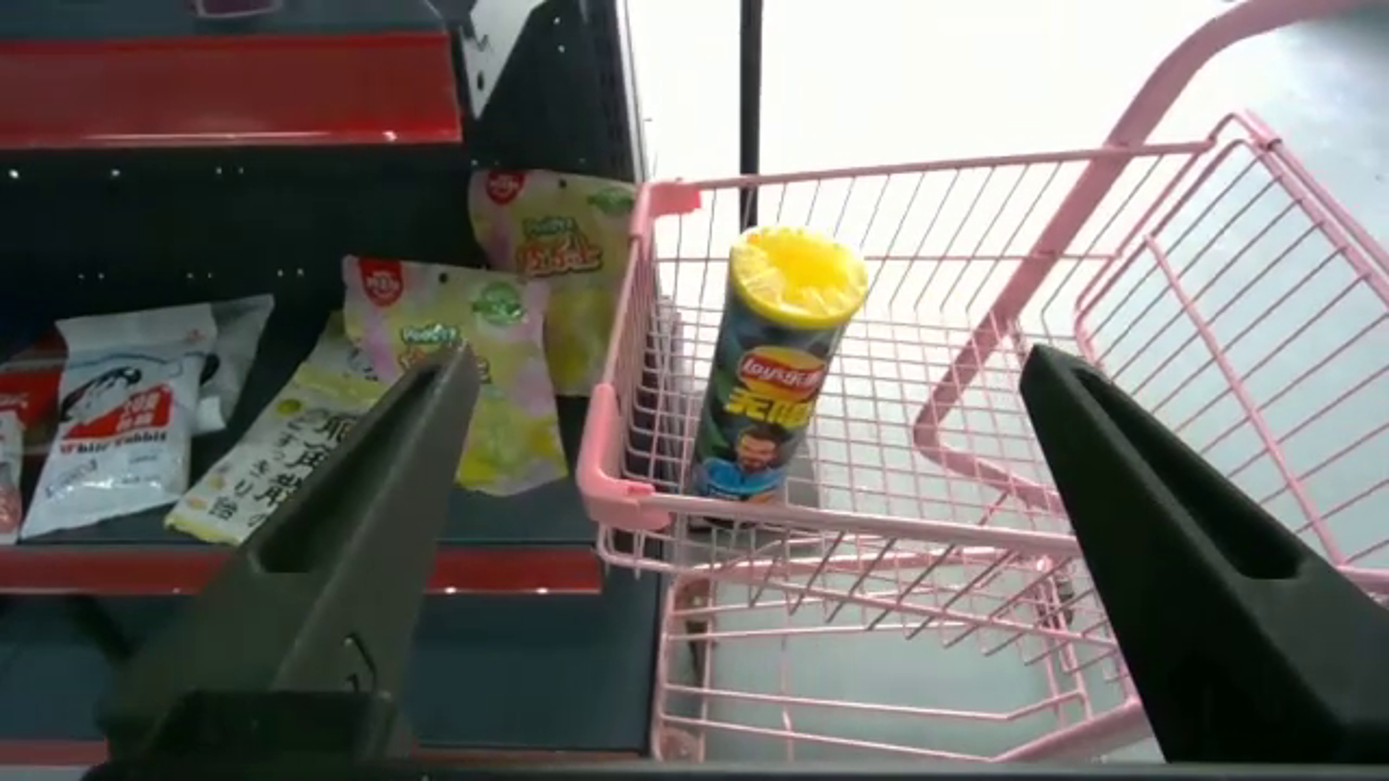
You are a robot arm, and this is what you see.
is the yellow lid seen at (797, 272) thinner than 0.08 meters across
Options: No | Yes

Yes

